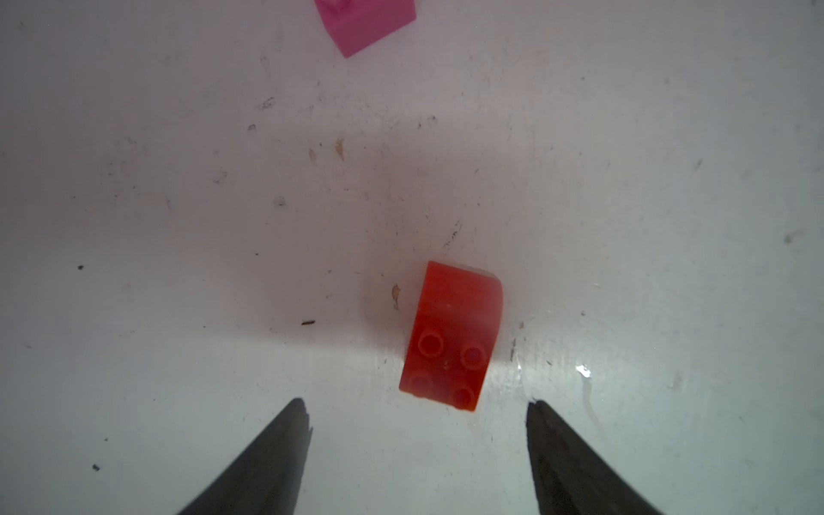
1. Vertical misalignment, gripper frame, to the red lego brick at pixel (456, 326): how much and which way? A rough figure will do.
up by 2 centimeters
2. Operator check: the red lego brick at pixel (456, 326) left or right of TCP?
right
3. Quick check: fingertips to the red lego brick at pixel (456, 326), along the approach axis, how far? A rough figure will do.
~2 centimeters
